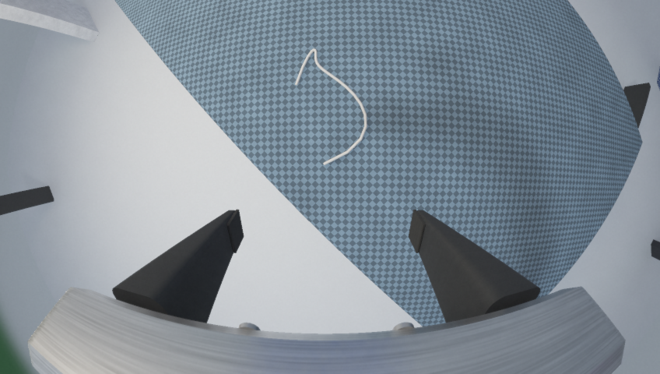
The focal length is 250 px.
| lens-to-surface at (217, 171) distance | 108 centimeters. |
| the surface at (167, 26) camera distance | 40 centimeters. |
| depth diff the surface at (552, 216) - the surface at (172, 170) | -75 centimeters. |
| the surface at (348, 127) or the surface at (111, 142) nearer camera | The surface at (348, 127). |
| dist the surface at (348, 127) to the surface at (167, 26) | 48 centimeters. |
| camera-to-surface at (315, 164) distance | 40 centimeters. |
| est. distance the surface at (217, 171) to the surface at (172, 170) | 30 centimeters. |
